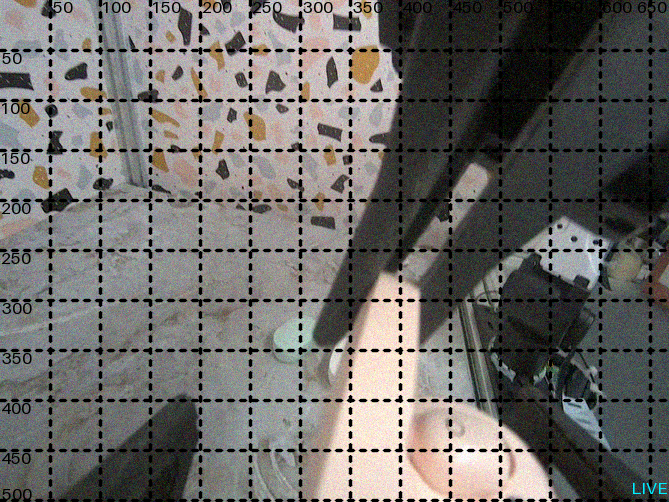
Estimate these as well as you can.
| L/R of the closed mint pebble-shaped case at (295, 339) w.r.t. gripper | Left. |
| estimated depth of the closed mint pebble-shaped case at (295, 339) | 38.4 centimetres. |
